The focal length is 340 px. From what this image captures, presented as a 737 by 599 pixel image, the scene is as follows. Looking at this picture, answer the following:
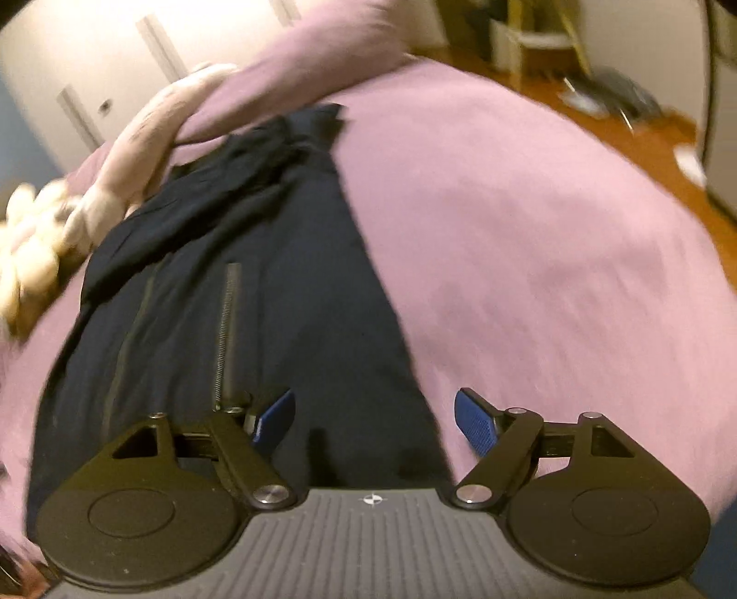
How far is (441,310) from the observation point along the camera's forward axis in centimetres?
20.8

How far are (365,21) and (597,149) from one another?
0.598 metres

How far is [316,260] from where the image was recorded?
28.4 cm

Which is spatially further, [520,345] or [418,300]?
[418,300]

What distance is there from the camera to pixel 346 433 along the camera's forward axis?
18.4 centimetres

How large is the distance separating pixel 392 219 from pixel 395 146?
15.0cm

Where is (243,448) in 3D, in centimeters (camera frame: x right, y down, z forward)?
(-3.1, 3.2, 7.4)

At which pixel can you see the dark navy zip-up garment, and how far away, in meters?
(276, 286), 0.284 meters

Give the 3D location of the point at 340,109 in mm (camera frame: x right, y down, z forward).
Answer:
(-52, -330, 487)

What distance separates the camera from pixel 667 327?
0.475 ft

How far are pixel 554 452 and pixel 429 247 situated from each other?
0.610 feet

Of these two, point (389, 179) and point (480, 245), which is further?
point (389, 179)

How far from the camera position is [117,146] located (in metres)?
0.624

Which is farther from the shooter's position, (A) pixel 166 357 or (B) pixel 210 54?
(B) pixel 210 54

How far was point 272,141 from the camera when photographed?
1.353ft

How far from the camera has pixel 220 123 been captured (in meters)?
0.651

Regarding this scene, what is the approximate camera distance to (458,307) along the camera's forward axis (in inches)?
8.10

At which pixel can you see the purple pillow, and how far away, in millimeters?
(313,59), 576 millimeters

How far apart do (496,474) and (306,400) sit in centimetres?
16.1
